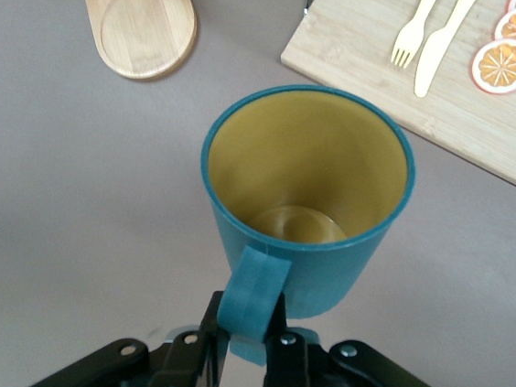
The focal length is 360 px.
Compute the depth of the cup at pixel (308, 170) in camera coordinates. Approximately 19 centimeters.
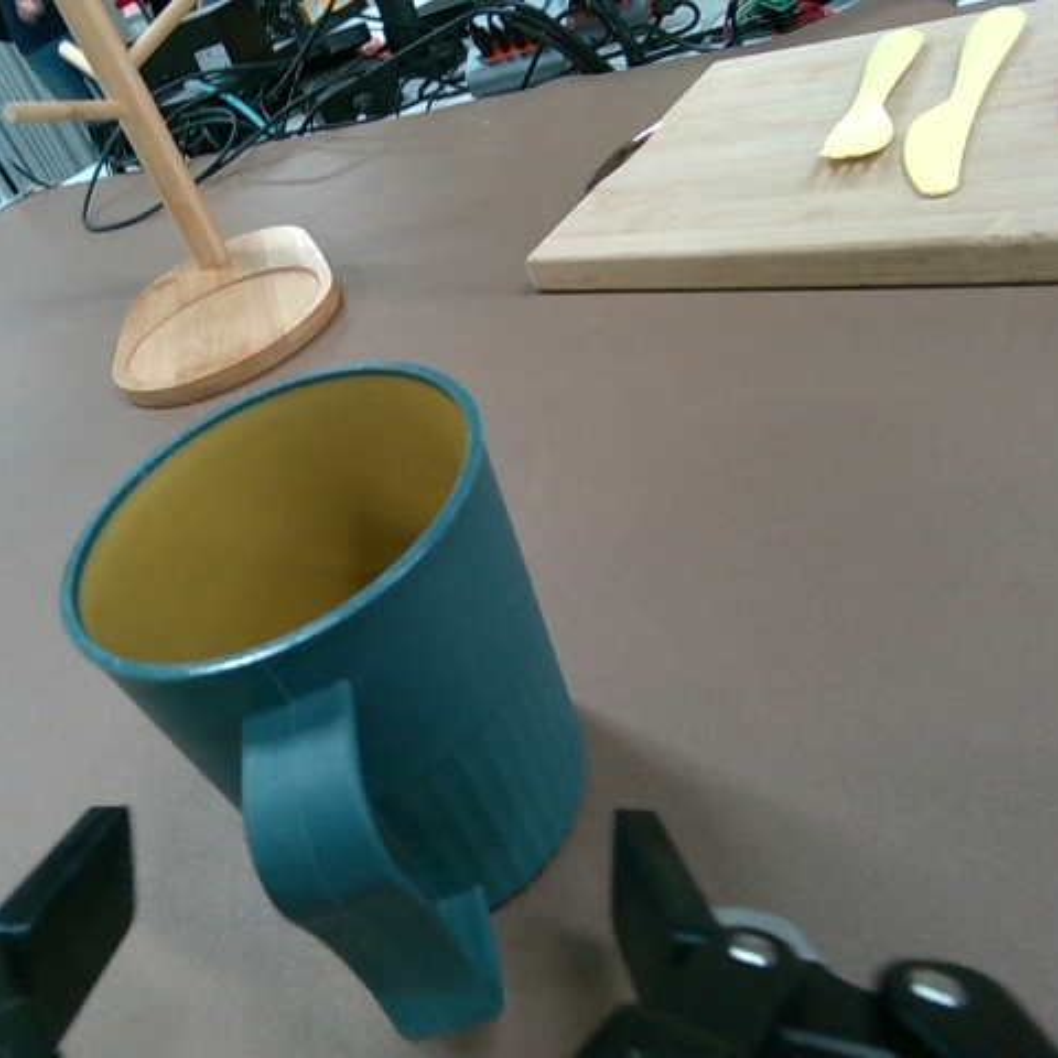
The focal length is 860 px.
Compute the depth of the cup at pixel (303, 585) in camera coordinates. Approximately 21 centimeters.
